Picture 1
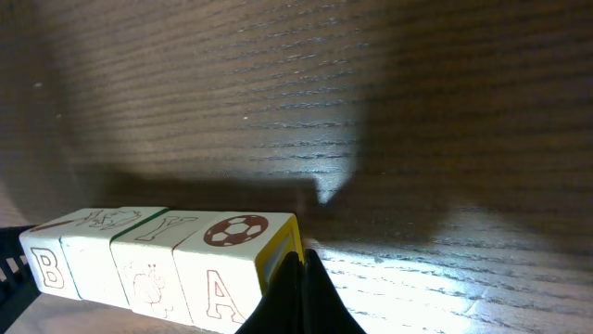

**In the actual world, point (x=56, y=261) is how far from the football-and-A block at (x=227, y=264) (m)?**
roughly 0.085 m

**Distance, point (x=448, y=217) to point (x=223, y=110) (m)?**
The distance is about 0.079 m.

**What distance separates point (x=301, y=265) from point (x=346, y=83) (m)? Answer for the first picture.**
Around 0.053 m, point to point.

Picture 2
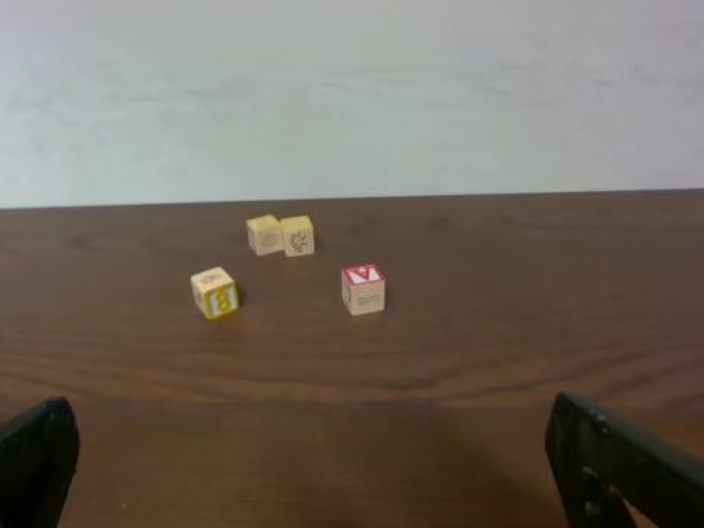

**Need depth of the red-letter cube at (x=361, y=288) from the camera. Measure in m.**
0.389 m, roughly.

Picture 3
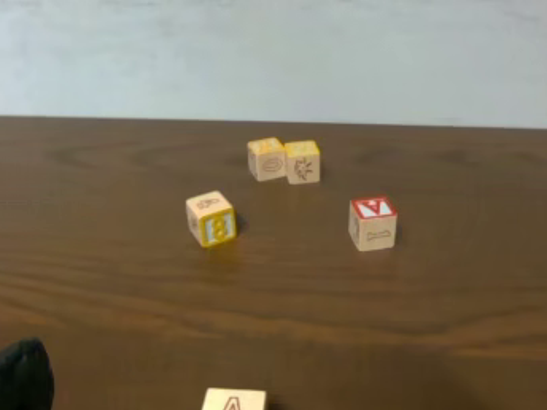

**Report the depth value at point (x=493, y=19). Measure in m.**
Point (x=493, y=19) sits about 0.513 m away.

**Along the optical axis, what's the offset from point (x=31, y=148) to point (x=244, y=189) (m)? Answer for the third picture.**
Close to -0.099 m.

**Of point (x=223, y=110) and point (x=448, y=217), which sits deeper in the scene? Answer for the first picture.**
Point (x=223, y=110) lies farther out.

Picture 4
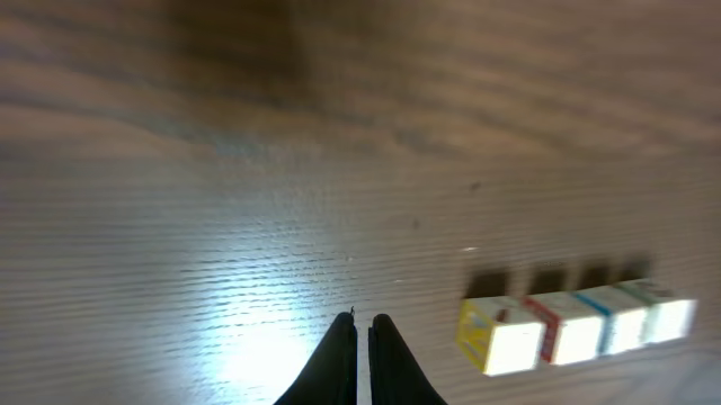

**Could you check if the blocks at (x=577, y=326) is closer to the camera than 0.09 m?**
no

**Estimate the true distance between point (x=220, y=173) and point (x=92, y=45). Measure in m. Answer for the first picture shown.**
approx 0.076 m

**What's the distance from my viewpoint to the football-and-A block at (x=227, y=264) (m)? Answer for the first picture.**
Somewhere near 0.084 m.

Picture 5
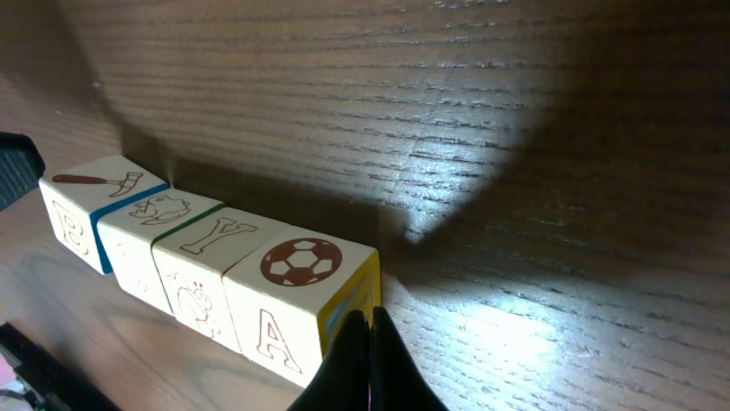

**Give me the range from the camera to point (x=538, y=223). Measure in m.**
0.077 m or so.

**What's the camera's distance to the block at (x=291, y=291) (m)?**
Close to 0.086 m.

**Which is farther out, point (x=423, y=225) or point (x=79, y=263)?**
The more distant is point (x=79, y=263).

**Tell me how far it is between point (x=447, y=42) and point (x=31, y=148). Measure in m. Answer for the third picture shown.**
Roughly 0.468 m in a straight line.

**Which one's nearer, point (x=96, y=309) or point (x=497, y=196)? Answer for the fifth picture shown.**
The nearer one is point (x=497, y=196).

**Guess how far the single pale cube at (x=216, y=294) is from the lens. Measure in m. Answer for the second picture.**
0.389 m.

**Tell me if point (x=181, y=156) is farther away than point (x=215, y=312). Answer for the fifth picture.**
yes

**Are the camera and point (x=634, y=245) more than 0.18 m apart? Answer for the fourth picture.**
yes

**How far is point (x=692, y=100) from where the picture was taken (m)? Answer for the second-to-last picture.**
Point (x=692, y=100) sits about 0.231 m away.

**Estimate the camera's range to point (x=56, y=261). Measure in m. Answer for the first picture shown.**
Maybe 0.120 m.

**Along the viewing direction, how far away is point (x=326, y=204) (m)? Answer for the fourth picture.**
About 0.170 m from the camera.

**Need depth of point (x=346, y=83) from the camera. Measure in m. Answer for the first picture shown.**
0.086 m.

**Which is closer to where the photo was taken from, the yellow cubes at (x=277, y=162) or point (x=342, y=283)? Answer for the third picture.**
That would be point (x=342, y=283).

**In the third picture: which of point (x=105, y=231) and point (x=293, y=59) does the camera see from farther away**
It's point (x=293, y=59).

